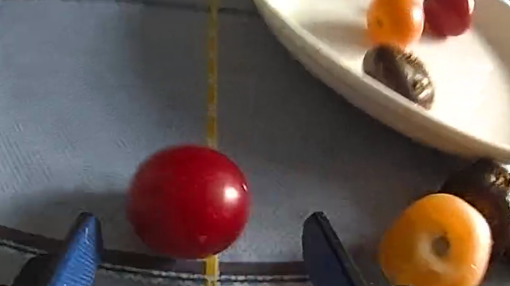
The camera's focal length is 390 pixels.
Suppose the white oval dish at pixel (x=495, y=122) gets bumped rightward in the photo. Does that move it toward the centre?
Answer:
no
Using clock directions with 12 straight ahead, is the white oval dish at pixel (x=495, y=122) nearer 3 o'clock or 9 o'clock for someone behind the camera facing the same way?
Answer:
3 o'clock
